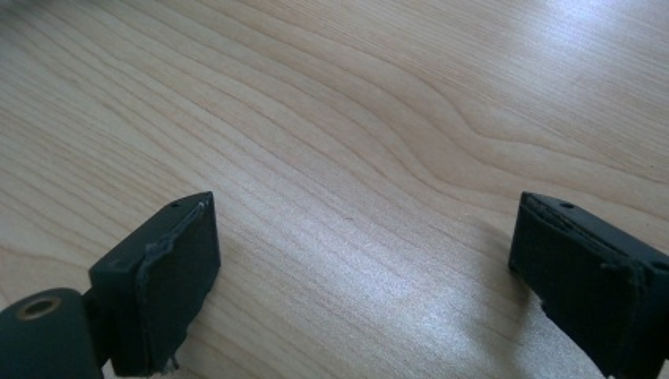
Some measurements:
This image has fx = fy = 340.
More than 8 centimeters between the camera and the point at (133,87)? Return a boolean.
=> true
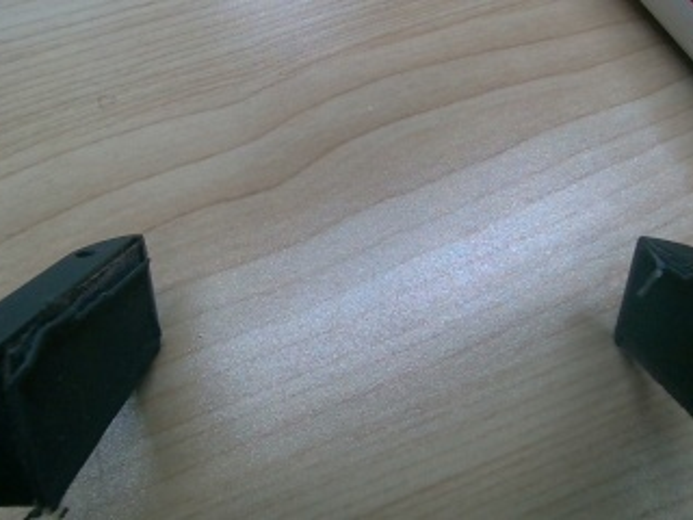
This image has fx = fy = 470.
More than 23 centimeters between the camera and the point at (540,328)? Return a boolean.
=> false
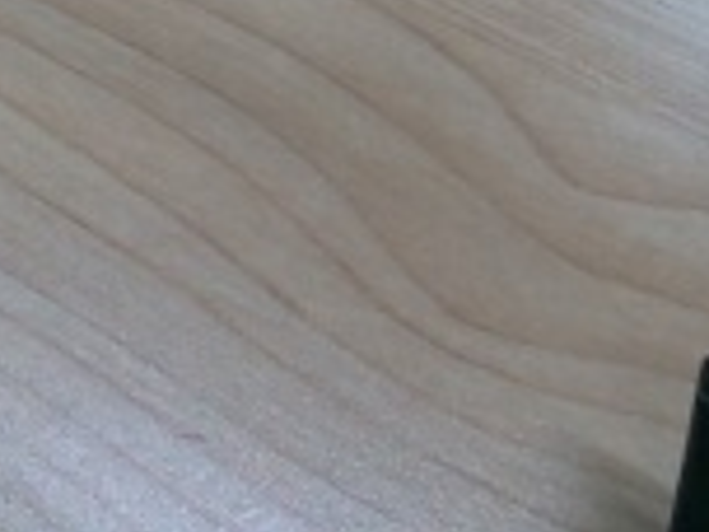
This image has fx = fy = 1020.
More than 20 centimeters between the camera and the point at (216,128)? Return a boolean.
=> false
